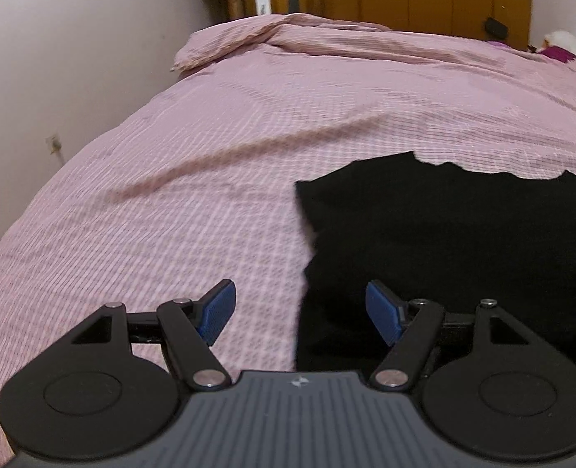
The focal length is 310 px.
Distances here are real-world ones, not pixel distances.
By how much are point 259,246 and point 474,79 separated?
0.740 m

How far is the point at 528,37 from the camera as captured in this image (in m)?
1.755

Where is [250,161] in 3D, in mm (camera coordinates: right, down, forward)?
(-48, -92, 384)

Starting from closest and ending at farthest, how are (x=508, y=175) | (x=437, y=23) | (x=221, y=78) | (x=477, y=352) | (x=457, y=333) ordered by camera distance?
(x=477, y=352) → (x=457, y=333) → (x=508, y=175) → (x=221, y=78) → (x=437, y=23)

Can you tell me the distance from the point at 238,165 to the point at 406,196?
0.206 metres

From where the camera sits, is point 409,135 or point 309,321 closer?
point 309,321

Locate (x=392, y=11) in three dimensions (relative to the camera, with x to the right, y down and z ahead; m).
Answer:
(0.879, -1.897, 2.036)

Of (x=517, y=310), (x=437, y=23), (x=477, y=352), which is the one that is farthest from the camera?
(x=437, y=23)

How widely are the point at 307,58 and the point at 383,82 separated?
0.980ft

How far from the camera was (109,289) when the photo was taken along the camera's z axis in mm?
251

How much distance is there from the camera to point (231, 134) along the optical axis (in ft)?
1.444

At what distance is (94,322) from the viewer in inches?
3.24

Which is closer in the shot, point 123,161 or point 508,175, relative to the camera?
point 508,175

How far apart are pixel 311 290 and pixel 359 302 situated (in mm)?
38

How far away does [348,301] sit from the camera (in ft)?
0.675

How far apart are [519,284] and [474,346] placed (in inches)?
8.22

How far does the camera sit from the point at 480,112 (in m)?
0.441

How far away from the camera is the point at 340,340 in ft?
0.634

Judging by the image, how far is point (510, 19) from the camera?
1.718 m

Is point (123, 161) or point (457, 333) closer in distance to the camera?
point (457, 333)

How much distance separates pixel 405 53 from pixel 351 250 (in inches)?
32.47

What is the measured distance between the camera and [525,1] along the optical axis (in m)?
1.525

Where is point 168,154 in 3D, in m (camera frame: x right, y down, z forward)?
(-0.173, -0.112, 0.413)
